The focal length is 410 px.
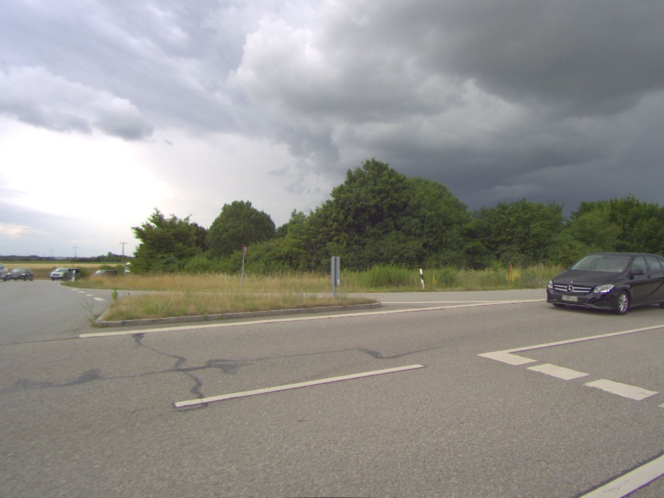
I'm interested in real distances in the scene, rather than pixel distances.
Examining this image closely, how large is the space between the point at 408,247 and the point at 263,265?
11.8m

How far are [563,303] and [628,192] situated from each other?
35.5 meters

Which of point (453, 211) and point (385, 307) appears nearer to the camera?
point (385, 307)

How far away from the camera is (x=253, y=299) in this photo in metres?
9.61

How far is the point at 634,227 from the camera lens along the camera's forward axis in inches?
1396

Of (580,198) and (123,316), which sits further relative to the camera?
(580,198)

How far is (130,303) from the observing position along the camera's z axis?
9071 mm

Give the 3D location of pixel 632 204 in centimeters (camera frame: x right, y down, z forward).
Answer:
(2766, -391, 3760)

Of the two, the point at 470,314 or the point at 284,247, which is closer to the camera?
the point at 470,314

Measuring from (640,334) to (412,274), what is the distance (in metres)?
11.8

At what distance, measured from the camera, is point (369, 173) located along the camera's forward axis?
33452 millimetres

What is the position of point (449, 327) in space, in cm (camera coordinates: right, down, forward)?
(226, 145, 787)

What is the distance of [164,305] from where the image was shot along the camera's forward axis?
868 centimetres

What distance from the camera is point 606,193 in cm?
3852

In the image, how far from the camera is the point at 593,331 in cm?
757

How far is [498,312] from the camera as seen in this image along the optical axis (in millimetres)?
9664

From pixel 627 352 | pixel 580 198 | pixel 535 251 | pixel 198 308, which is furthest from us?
pixel 580 198

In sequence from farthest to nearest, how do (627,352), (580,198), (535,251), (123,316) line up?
(580,198), (535,251), (123,316), (627,352)

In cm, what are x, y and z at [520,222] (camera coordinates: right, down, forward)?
(1451, -199, 3149)

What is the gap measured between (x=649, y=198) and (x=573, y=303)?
33.0 m

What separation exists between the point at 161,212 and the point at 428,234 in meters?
25.3

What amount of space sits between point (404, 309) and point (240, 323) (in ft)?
13.3

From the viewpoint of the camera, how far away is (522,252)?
3017 cm
